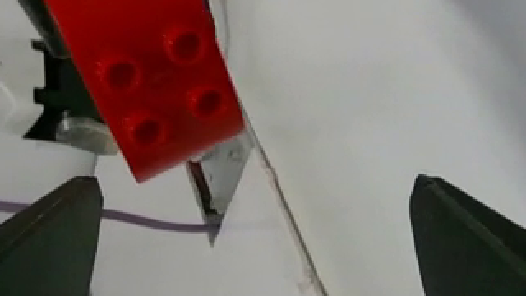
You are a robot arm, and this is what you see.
Prompt: lateral offset of the red lego from the end effector's fingertips. In cm, please.
Response: 2.5 cm to the left

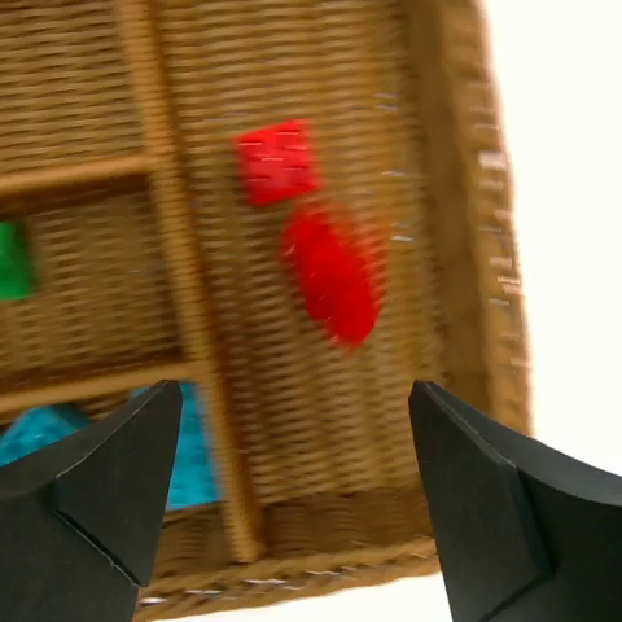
Prompt: lateral offset of the tray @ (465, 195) from the end effector's fingertips. In cm, please.
Response: 6.8 cm to the right

